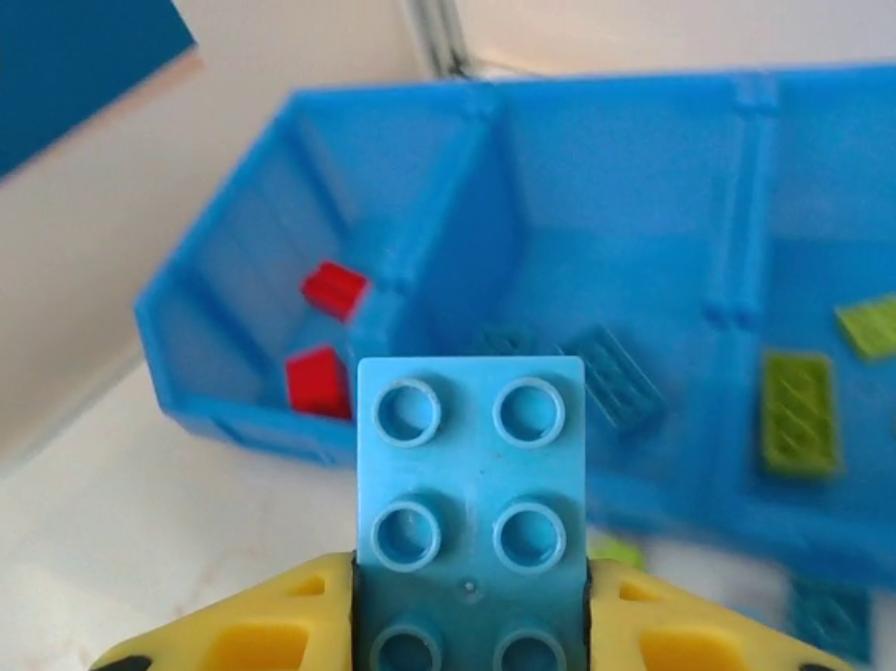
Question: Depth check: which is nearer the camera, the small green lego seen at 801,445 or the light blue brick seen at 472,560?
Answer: The light blue brick.

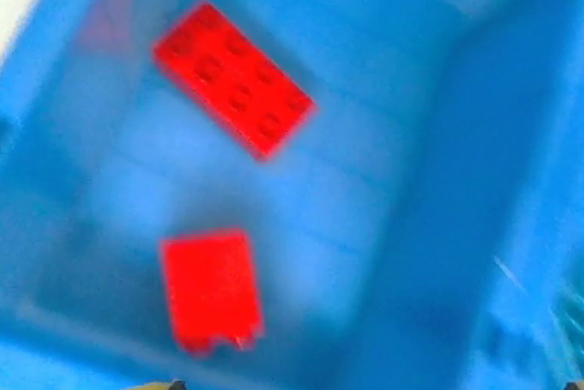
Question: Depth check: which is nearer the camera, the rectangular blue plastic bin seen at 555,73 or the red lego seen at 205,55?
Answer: The rectangular blue plastic bin.

